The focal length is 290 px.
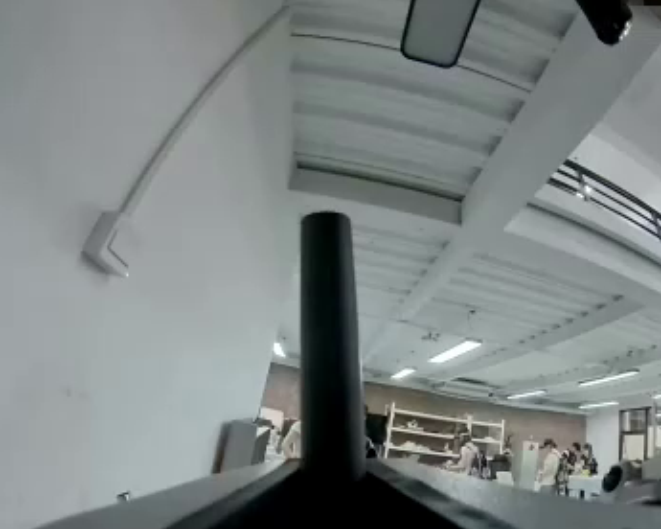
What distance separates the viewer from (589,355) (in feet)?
11.20

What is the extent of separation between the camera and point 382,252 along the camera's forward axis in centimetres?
260.5

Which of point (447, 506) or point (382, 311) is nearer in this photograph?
point (447, 506)

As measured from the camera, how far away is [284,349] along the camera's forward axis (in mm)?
5008

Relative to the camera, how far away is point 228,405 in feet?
4.24

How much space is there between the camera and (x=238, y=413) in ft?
4.80

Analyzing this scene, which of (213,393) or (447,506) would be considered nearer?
(447,506)

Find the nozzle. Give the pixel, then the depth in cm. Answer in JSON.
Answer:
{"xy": [328, 391], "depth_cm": 8.9}

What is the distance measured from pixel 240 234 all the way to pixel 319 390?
116.3cm

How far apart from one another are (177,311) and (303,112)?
1.33 meters

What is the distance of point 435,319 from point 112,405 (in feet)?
11.40

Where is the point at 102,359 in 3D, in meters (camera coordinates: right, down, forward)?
(-0.453, 0.167, 0.462)

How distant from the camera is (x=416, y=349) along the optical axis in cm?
431.2

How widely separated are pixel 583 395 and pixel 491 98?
22.442 ft

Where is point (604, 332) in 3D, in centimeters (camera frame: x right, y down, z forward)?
(347.7, 69.0, 276.3)

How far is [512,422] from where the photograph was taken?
5247 mm

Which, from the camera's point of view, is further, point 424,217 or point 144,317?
point 424,217

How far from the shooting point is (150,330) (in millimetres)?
631
